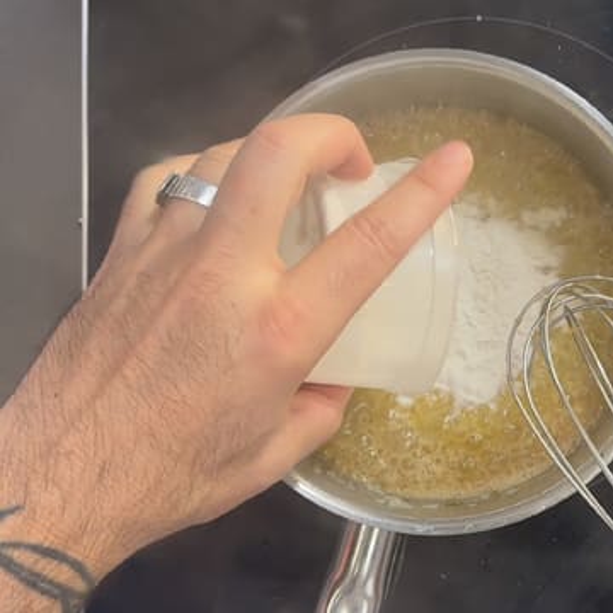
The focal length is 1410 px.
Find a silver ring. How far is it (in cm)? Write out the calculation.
Position in the image: (186, 189)
Opposite edges: (159, 188), (217, 193)
Size in pixels = sqrt((217 - 159)^2 + (193 - 188)^2) = 58 px
Real size ≈ 1.9 cm
Distance = focal length * real size / size in pixels = 1410 * 1.9 / 58 = 46.2 cm
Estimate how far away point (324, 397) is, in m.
0.478
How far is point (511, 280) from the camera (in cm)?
52.4
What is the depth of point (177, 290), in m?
0.432
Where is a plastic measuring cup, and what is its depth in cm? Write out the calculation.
Position in the image: (397, 303)
Opposite edges: (349, 181), (414, 394)
Size in pixels = sqrt((414 - 349)^2 + (394 - 181)^2) = 223 px
Real size ≈ 7.2 cm
Distance = focal length * real size / size in pixels = 1410 * 7.2 / 223 = 45.5 cm
